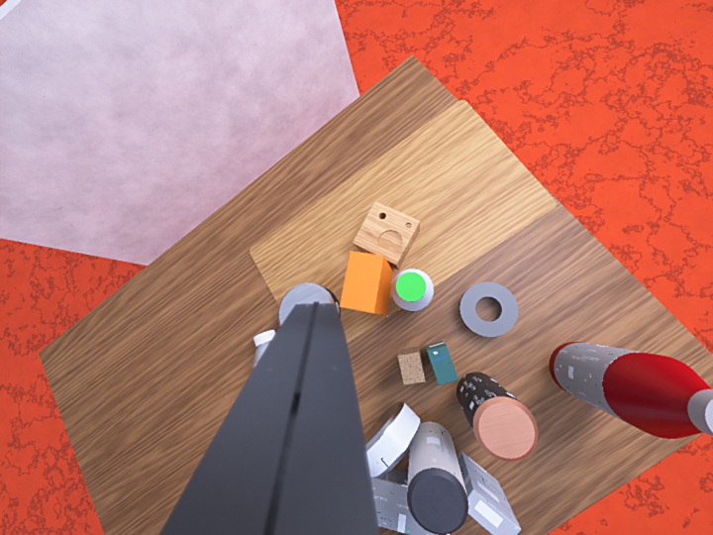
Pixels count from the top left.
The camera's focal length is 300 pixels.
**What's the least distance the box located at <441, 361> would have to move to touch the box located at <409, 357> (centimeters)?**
0.9

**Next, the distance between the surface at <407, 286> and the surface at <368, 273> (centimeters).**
4.2

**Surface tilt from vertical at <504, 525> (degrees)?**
89

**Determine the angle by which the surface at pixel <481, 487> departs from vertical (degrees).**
0

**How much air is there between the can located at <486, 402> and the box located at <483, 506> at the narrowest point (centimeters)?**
4.9

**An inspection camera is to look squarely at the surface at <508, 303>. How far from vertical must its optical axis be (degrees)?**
0

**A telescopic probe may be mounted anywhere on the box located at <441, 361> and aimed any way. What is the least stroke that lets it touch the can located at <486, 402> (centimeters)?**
1.4

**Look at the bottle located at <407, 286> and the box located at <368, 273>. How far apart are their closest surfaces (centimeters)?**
0.9

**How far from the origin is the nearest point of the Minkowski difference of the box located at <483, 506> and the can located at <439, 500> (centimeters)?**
0.8

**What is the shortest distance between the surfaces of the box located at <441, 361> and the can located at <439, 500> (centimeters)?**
5.8

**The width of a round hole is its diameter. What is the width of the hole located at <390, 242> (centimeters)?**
3.3

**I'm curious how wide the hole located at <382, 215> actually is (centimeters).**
1.0

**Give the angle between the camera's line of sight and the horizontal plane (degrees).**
75

